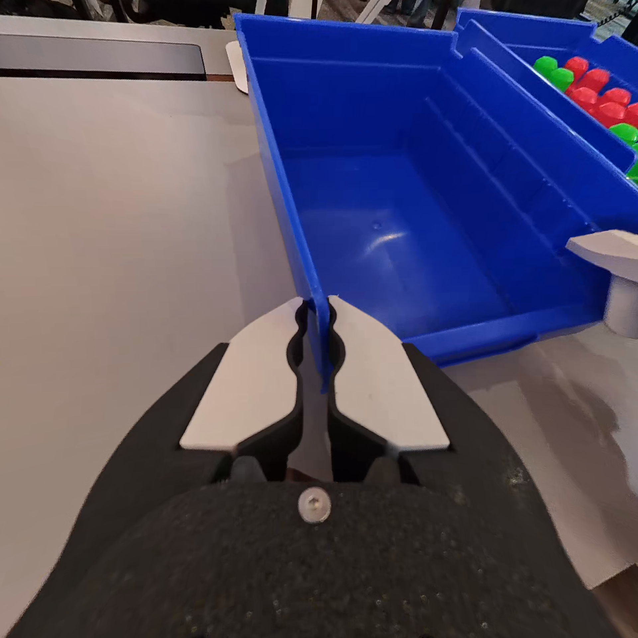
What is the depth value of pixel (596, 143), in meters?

0.203 m

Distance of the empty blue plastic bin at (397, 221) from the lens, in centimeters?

27.0 cm

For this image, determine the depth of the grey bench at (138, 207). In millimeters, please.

242 mm

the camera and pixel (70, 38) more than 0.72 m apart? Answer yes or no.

No

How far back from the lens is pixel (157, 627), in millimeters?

37 mm

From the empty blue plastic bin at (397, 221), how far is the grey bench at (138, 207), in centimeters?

24.3 cm

